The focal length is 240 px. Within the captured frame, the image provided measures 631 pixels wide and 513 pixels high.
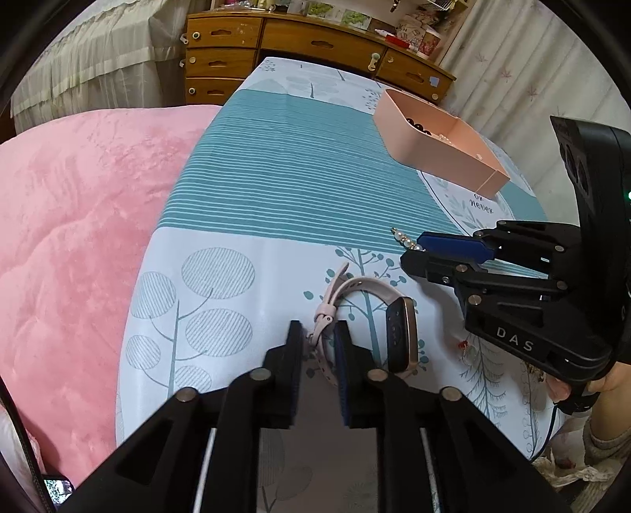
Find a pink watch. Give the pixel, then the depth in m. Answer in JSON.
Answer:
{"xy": [398, 336], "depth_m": 0.128}

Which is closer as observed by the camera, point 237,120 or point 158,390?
point 158,390

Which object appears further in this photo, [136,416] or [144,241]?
[144,241]

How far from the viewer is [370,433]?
111mm

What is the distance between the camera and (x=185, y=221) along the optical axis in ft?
0.47

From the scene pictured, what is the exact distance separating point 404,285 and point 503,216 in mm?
250

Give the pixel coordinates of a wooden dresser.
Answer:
(277, 43)

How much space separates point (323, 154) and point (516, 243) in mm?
177

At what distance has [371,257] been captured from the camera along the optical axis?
6.51 inches

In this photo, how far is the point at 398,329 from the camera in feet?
0.42

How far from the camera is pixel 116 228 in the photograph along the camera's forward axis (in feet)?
0.82

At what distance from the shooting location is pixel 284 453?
0.10 meters

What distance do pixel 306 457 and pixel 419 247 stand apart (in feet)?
0.53

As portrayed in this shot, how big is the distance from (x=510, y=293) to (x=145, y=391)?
19.0 centimetres

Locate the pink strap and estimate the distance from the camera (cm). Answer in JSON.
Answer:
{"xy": [326, 316], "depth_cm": 13.3}

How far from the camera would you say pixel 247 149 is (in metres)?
0.19

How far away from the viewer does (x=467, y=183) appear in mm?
251

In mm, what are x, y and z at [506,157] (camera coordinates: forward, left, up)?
(450, -522, 300)

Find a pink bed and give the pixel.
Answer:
(79,237)

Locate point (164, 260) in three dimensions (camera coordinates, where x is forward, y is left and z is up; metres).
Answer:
(0.127, 0.091, 0.004)

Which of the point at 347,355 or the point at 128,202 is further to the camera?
the point at 128,202
